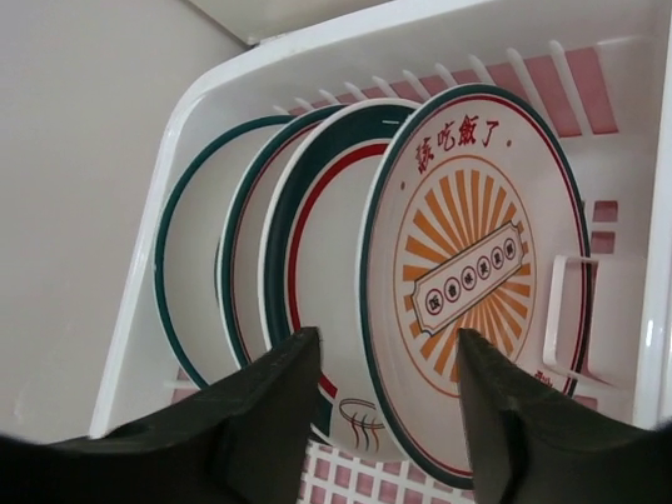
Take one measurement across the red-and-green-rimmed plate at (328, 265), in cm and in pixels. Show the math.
True span: about 14.4 cm
Edge pixels: (325, 440), (341, 105)
Apparent span = sqrt((341 - 325)^2 + (440 - 105)^2) = 335 px
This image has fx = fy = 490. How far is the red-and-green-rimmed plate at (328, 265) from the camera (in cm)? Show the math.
Distance from the camera = focal length * true span / apparent span = 490 * 14.4 / 335 = 21.1 cm
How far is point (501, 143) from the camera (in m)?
0.229
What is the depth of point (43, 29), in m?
0.424
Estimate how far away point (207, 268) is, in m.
0.253
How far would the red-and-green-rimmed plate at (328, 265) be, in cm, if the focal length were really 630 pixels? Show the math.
Distance from the camera = focal length * true span / apparent span = 630 * 14.4 / 335 = 27.1 cm
